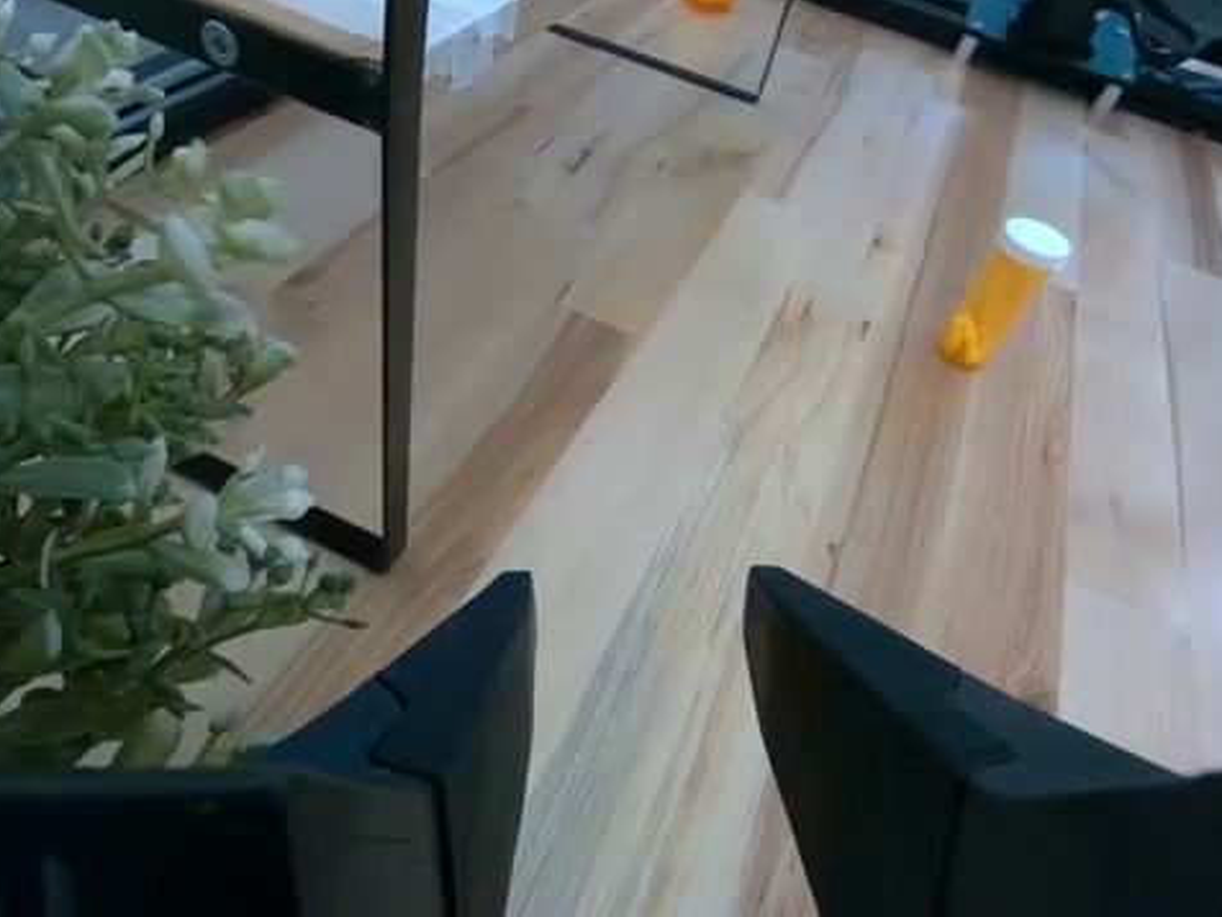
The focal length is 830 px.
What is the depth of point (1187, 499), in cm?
33.1
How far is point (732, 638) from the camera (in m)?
0.252
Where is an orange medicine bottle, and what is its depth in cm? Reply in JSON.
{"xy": [1030, 253], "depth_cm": 32.0}
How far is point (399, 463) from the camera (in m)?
0.230
